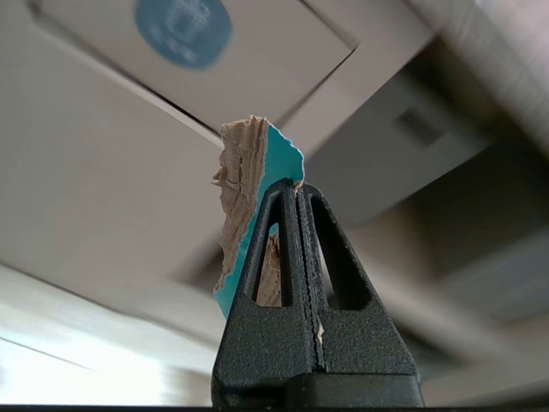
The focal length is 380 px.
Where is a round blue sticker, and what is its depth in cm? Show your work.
Pixel: (182, 20)
Opposite edges: (139, 30), (231, 30)
Span in the image = 231 - 139 = 92 px
Real span ~ 10.2 cm
Distance from the camera = focal length * real span / span in the image = 380 * 10.2 / 92 = 42.1 cm
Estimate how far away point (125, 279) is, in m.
0.76
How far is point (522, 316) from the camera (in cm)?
82.9
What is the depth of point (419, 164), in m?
0.63
